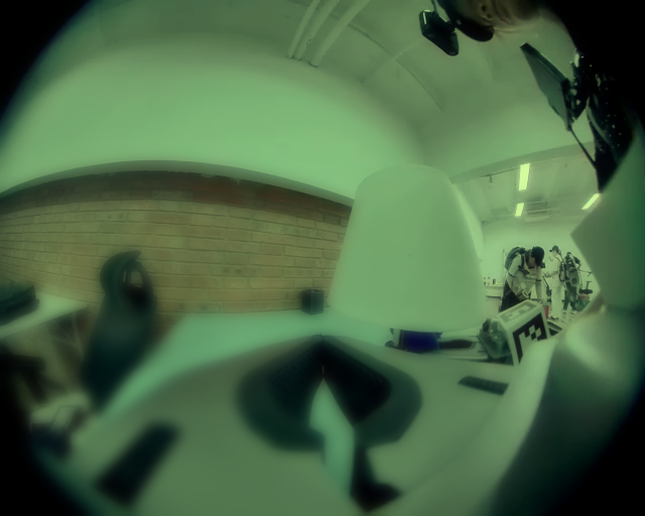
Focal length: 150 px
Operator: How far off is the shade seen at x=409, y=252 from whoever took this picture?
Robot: approximately 0.128 m
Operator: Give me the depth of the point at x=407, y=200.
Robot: approximately 0.137 m
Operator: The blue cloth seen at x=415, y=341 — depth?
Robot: approximately 0.187 m
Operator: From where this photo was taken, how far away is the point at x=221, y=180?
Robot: approximately 0.656 m
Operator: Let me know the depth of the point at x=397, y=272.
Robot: approximately 0.129 m
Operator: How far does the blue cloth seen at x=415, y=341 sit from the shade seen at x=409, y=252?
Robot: approximately 0.152 m
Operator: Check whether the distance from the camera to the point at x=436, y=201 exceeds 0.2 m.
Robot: nope
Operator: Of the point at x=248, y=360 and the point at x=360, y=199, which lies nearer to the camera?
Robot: the point at x=248, y=360
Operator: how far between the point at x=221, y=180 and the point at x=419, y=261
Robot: approximately 0.910 m
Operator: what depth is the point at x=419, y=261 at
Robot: approximately 0.122 m
